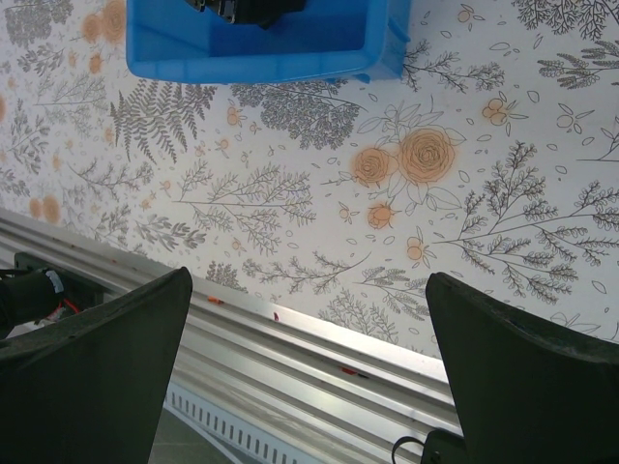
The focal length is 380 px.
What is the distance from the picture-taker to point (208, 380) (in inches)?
16.10

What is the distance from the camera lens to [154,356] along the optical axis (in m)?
0.117

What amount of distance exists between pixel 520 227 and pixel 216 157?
0.868ft

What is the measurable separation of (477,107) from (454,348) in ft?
0.616

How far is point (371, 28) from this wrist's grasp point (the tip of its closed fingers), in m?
0.138

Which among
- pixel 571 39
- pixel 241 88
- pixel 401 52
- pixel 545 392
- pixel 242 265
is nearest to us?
pixel 545 392

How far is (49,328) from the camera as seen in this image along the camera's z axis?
0.288 ft

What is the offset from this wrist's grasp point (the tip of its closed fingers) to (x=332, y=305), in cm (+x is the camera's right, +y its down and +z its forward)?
(1.9, 4.5, 17.5)

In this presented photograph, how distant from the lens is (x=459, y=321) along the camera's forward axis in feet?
0.385

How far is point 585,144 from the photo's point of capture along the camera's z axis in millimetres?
226

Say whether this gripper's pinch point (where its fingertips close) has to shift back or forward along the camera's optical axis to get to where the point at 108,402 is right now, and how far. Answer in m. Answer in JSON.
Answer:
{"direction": "back", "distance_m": 0.058}

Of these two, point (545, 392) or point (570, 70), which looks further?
point (570, 70)

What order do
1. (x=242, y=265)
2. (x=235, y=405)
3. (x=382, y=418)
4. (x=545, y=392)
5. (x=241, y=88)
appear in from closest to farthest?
(x=545, y=392) → (x=382, y=418) → (x=241, y=88) → (x=242, y=265) → (x=235, y=405)

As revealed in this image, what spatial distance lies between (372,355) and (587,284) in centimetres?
16.1

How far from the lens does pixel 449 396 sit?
291 mm

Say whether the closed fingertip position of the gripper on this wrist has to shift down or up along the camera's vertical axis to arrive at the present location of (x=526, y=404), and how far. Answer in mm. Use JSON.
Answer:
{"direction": "down", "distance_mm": 18}

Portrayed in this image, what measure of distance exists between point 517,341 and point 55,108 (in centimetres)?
57.1

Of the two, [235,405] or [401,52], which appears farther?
[235,405]

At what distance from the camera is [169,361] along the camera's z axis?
130mm

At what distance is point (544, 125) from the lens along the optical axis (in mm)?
235

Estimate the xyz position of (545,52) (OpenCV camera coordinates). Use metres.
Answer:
(0.143, -0.108, 0.230)

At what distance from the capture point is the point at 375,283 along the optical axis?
0.302 metres

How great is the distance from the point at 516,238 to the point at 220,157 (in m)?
0.260

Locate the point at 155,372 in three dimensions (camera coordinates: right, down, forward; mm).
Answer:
(-48, 44, 117)

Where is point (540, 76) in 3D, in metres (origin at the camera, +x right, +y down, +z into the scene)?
(0.141, -0.095, 0.233)

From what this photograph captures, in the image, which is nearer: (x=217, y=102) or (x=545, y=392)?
(x=545, y=392)

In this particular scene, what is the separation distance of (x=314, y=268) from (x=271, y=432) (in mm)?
180
